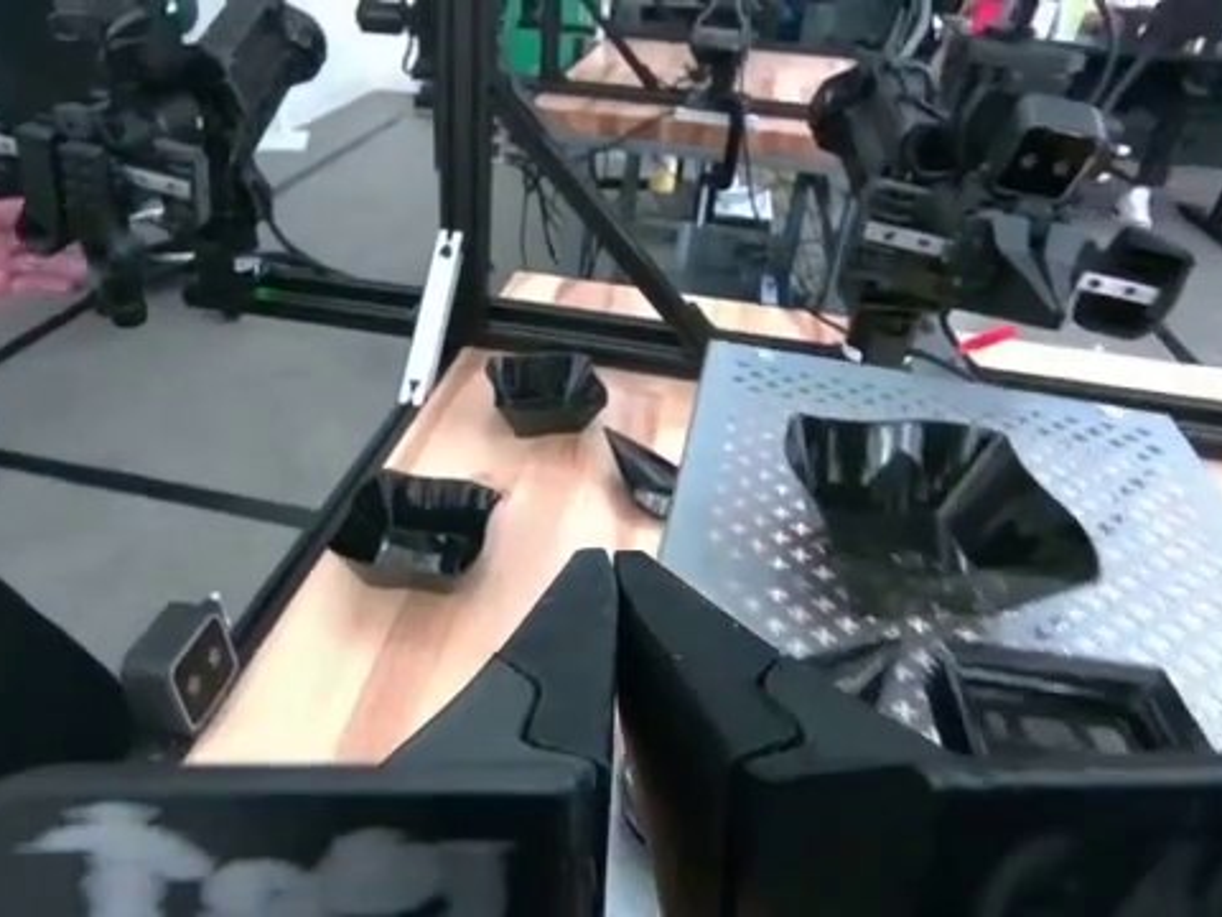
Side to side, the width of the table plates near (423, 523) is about 8.8 centimetres.
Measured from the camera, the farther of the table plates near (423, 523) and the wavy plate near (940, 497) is the table plates.
